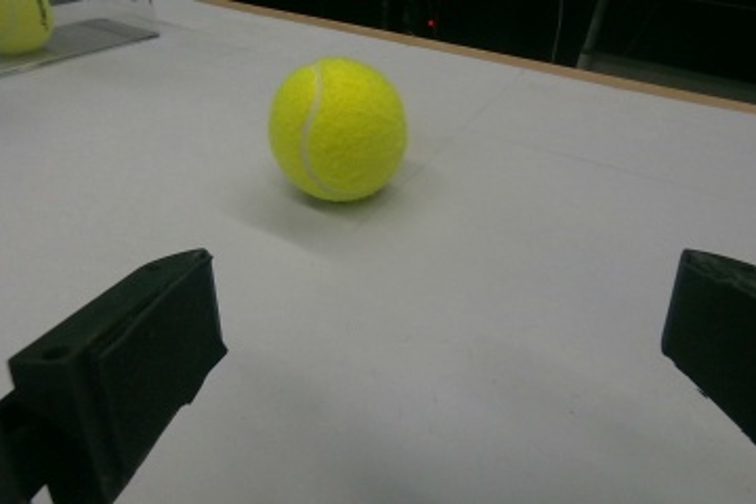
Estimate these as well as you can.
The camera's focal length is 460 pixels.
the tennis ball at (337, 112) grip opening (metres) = 0.061
